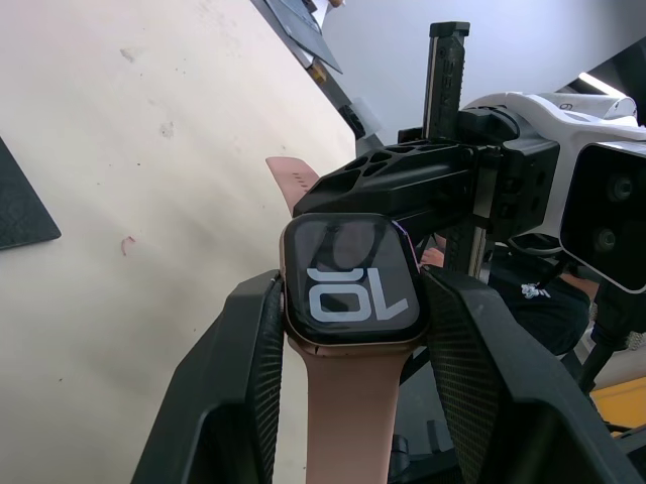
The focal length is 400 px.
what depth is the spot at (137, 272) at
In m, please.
Close to 0.176 meters.
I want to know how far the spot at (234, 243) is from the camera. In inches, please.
Roughly 9.7 inches.
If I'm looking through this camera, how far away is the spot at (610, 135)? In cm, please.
Roughly 13.3 centimeters.
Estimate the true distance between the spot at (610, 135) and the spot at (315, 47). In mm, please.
Around 922 millimeters.
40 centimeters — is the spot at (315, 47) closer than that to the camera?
No
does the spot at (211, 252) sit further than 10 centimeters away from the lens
Yes
